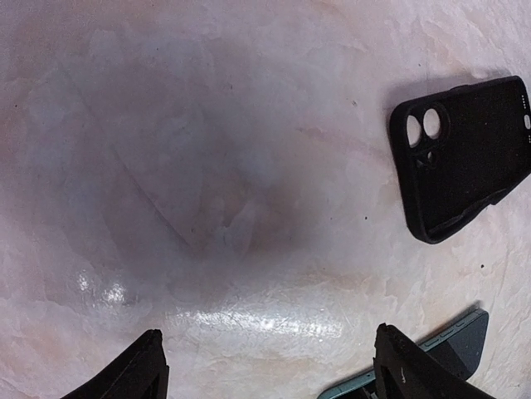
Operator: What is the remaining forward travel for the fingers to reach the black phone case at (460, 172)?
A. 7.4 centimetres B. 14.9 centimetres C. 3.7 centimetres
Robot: A
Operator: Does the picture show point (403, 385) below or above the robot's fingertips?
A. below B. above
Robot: A
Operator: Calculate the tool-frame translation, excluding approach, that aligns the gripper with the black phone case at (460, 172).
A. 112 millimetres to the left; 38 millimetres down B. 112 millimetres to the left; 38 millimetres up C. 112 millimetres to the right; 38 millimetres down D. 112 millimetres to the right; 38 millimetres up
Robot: D
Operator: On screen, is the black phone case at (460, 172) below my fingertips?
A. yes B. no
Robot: B
